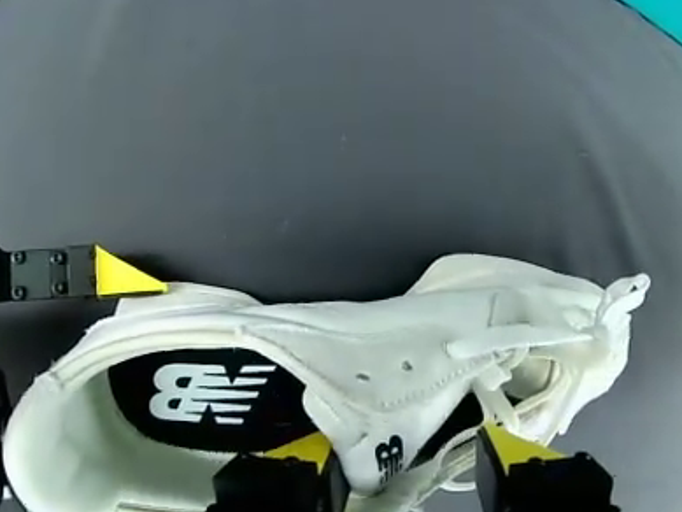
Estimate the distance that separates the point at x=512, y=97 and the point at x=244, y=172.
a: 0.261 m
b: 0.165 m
b
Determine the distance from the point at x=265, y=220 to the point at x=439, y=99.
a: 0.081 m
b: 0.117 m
b
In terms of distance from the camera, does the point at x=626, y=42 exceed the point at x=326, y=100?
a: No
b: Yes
b
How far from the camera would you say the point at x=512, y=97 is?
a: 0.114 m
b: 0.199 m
b
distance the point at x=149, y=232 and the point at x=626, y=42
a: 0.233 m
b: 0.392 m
b
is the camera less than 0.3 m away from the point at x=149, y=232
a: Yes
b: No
a
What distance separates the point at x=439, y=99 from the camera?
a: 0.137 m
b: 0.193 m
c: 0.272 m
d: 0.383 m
b
